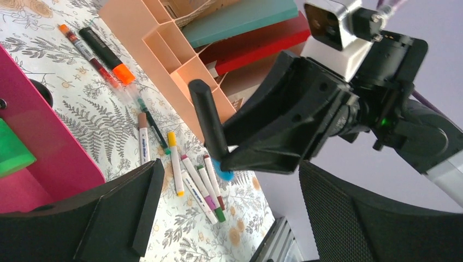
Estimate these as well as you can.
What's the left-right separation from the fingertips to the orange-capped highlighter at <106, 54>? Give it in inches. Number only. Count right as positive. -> -8.1
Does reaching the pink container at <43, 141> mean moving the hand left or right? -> left
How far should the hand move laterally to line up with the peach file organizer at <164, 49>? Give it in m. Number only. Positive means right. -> -0.132
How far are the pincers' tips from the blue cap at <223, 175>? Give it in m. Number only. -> 0.075
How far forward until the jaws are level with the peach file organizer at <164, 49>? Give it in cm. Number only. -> 34.1
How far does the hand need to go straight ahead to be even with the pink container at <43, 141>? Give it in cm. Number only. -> 1.1
